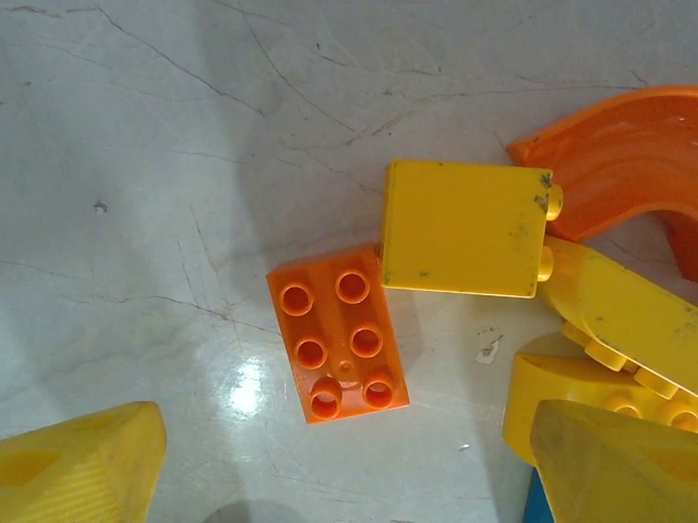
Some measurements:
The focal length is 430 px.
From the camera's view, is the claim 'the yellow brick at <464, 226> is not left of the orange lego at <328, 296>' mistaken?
No
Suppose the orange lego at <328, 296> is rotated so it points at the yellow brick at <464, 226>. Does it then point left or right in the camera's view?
Right
